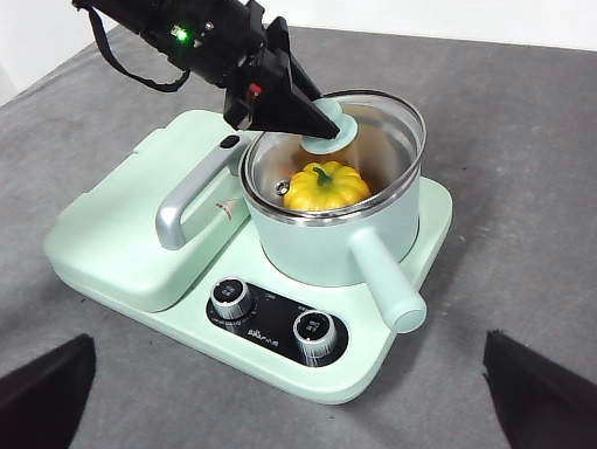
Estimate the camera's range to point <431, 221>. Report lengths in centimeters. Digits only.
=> 49.8
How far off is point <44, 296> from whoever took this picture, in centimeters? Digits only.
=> 59.3
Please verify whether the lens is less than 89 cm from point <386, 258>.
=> Yes
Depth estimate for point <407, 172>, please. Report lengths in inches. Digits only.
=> 16.3
